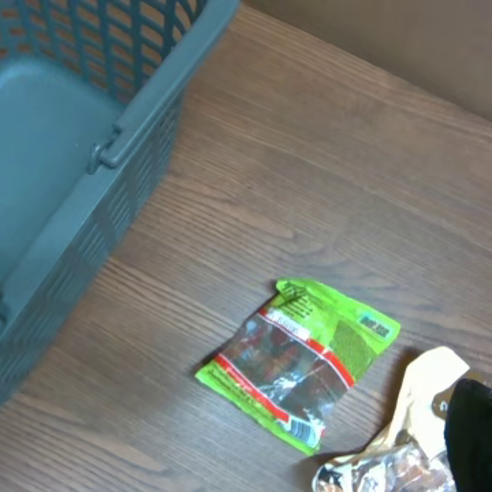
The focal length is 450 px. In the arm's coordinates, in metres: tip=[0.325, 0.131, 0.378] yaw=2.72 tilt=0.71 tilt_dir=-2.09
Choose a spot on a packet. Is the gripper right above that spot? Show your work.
Packet: at (305, 347)
Where the gripper would land: (174, 370)
Offset right in the image ~ 0.129 m
Offset up in the image ~ 0.023 m
Image right, in the arm's axes = (cos(yaw), sin(yaw)) = (cos(2.72), sin(2.72)) = (-0.912, 0.409)
Image up, in the arm's axes = (-sin(yaw), cos(yaw)) = (-0.409, -0.912)
Move = offset right * image right + offset up * image up = 0.129 * (-0.912, 0.409) + 0.023 * (-0.409, -0.912) = (-0.127, 0.032) m
New position = tip + move = (0.325, 0.131) + (-0.127, 0.032) = (0.198, 0.163) m
Distance to move = sqrt((-0.127)**2 + 0.032**2) = 0.131 m
Lined up (within 0.02 m)? 0.131 >= 0.02, so no
